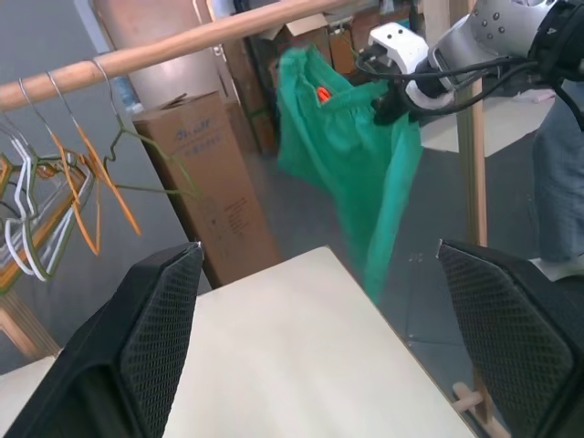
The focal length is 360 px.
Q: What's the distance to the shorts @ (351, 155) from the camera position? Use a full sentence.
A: The shorts @ (351, 155) has a depth from the camera of 48.5 centimeters.
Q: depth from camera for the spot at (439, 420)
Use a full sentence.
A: From the viewpoint of this photo, the spot at (439, 420) is 27.4 centimeters away.
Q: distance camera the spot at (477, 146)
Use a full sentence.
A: Looking through the camera, the spot at (477, 146) is about 60.3 centimeters away.
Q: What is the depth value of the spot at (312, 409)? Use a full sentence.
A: Looking through the camera, the spot at (312, 409) is about 31.1 centimeters away.
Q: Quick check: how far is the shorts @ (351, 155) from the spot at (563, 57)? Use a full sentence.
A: distance from the shorts @ (351, 155) to the spot at (563, 57) is roughly 25.3 centimeters
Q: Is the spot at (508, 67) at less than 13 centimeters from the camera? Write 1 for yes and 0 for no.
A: 0
